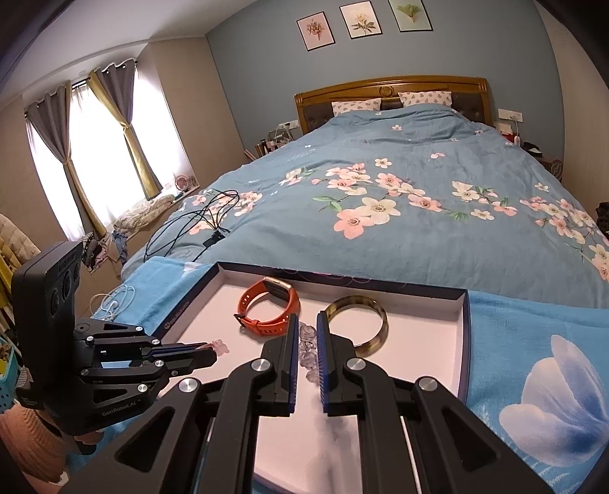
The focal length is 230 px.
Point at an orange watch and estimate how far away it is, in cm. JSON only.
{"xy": [276, 287], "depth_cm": 24.5}
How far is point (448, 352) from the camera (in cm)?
15.8
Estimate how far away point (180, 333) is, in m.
0.253
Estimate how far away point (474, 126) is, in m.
1.083
